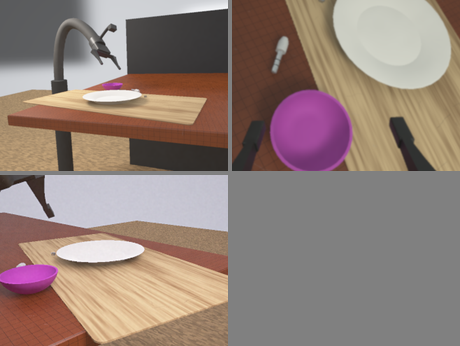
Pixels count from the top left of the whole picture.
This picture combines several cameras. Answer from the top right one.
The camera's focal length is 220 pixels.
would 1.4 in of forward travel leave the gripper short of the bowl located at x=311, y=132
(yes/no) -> Yes.
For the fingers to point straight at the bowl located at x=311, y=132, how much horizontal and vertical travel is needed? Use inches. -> Left: 0.6 in / down: 2.6 in.
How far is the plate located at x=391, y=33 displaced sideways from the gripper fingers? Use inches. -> Right: 4.0 in.
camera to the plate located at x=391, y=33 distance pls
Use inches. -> 12.9 in.
